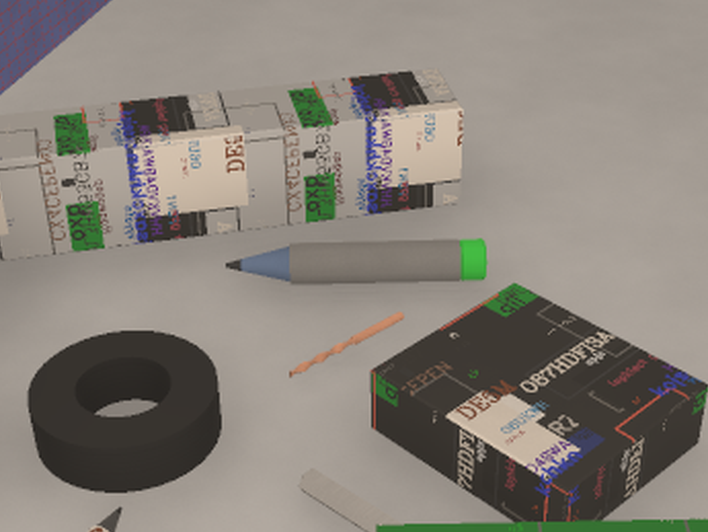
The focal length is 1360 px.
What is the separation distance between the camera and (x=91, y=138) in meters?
0.540

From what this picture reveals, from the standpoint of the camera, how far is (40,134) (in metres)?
0.543

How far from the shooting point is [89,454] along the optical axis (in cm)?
42.8

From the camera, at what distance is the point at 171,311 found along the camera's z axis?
0.520 meters

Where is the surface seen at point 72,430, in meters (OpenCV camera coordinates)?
(-0.090, 0.053, 0.433)

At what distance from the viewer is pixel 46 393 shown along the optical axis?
0.449 meters

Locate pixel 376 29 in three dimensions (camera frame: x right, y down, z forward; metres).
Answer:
(0.012, -0.126, 0.733)

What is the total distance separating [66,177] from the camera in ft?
1.757

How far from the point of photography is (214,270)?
1.781 ft

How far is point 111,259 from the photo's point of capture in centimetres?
55.0

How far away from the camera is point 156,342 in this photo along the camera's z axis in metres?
0.472
